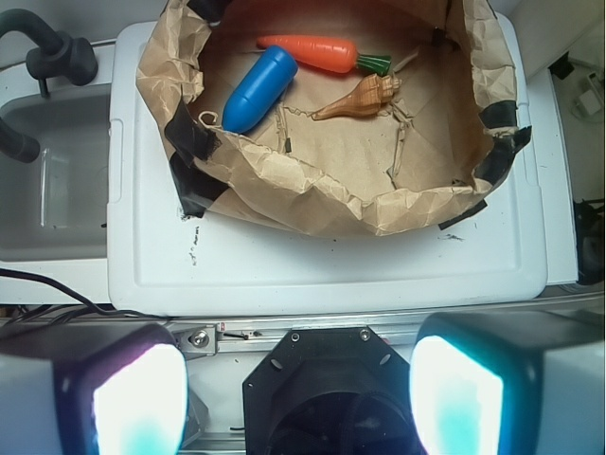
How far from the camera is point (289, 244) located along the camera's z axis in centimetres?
28.8

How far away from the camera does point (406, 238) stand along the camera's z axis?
28.7 centimetres

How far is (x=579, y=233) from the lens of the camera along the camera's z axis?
0.949 ft

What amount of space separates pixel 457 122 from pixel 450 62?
0.054 metres

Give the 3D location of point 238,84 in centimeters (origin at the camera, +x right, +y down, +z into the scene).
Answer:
(-4.8, -14.1, 29.6)

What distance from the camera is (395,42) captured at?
0.290 metres

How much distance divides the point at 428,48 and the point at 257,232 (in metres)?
0.240

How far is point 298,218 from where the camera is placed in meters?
0.201

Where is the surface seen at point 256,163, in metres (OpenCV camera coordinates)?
(-0.019, -0.041, 0.187)

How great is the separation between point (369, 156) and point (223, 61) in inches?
6.66

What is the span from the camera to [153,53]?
0.194 metres

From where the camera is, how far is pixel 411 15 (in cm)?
26.6

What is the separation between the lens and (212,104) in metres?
0.295

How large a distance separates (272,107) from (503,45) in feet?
0.614

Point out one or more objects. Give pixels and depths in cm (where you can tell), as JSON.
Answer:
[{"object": "grey sink", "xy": [47, 181]}, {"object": "paper basin", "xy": [312, 185], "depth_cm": 18.3}, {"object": "blue bottle", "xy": [258, 87]}]
